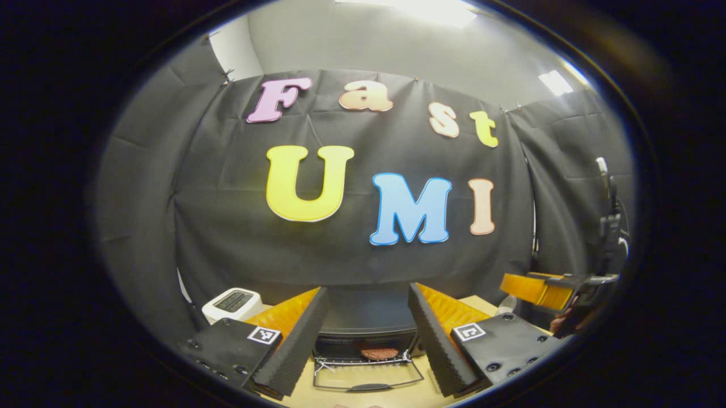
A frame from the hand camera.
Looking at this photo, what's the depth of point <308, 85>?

~68.9 centimetres

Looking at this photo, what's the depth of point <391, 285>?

~68.4 centimetres

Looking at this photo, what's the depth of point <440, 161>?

~74.3 centimetres

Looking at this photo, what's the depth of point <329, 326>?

~33.0 centimetres

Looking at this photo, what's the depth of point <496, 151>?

~79.4 centimetres

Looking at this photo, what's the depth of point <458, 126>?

~76.7 centimetres

